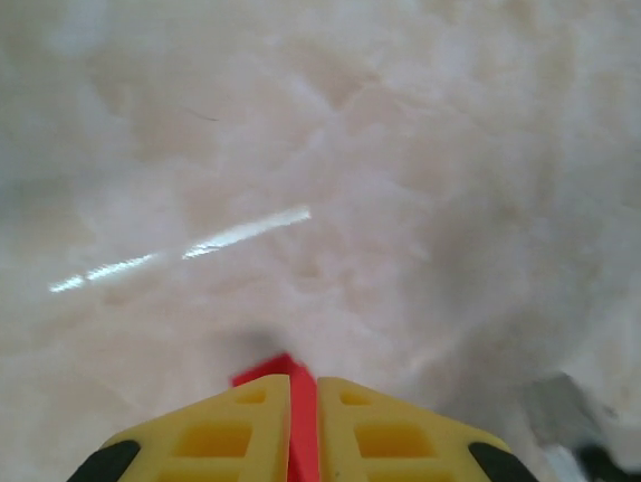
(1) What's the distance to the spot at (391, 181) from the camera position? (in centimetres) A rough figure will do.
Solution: 22 centimetres
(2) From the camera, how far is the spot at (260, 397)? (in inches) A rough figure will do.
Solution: 3 inches
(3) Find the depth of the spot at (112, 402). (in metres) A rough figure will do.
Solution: 0.14 metres
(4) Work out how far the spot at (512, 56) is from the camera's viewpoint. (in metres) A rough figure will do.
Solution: 0.28 metres
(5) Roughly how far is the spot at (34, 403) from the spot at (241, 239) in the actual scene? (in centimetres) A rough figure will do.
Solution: 9 centimetres
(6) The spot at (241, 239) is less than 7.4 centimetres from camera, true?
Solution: no
